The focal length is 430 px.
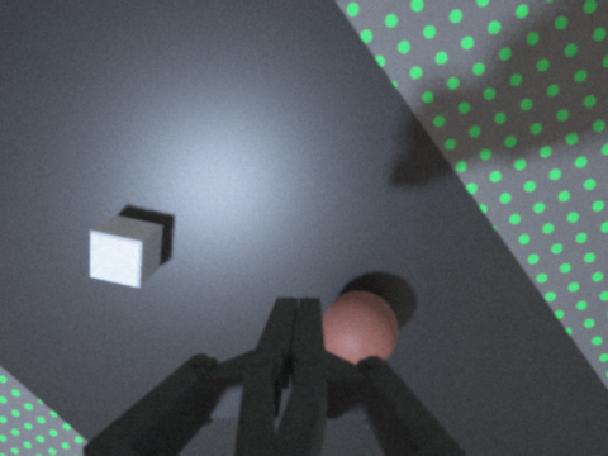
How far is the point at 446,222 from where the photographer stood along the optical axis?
23.6cm

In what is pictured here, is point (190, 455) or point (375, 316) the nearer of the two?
point (375, 316)

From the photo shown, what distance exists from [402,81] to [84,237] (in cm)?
20.4

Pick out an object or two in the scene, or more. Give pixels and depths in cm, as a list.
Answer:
- cube (126,251): 23.5 cm
- ball (360,327): 22.2 cm

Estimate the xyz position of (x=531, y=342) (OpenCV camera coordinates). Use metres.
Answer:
(0.138, 0.069, 0.256)

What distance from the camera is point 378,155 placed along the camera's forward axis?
228 mm

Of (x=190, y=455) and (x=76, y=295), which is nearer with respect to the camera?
(x=76, y=295)

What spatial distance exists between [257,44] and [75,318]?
0.683ft

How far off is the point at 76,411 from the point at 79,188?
0.553 ft

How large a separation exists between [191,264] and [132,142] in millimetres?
77

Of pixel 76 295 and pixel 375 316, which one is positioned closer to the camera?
pixel 375 316

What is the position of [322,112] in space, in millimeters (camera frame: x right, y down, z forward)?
(10, -60, 224)

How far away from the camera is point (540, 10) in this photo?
0.644ft

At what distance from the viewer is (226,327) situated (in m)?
0.28

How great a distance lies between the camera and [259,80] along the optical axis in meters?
0.22

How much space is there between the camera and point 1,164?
257 millimetres

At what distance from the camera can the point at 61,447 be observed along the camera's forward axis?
13.10 inches

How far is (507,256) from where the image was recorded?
0.24 meters
